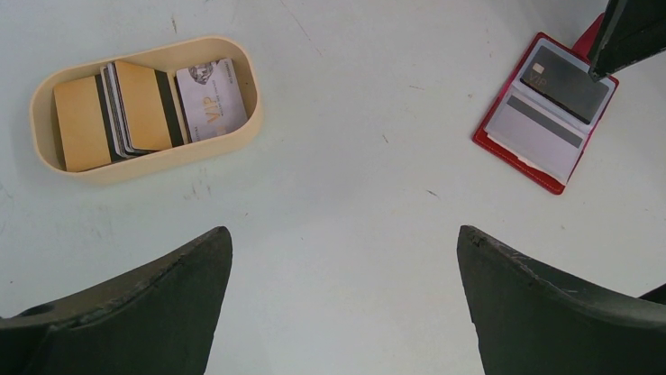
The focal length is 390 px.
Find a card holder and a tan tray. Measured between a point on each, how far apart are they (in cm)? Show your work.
Card holder: pixel (538, 125), depth: about 39.0 cm
Tan tray: pixel (169, 58), depth: about 35.8 cm
Offset across the image: about 36.3 cm
Depth offset = 39.0 - 35.8 = 3.2 cm
Straight-line distance = sqrt(offset across the image^2 + depth offset^2) = sqrt(36.3^2 + 3.2^2) = 36.4 cm
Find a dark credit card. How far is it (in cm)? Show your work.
Position in the image: (554, 77)
Edge pixels: (530, 61), (599, 106)
Size in the image = sqrt((599 - 530)^2 + (106 - 61)^2) = 82 px
True size: about 8.6 cm
Depth = focal length * true size / size in the image = 390 * 8.6 / 82 = 40.9 cm
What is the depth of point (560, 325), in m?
0.078
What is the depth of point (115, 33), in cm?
39.2
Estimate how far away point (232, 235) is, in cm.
35.2
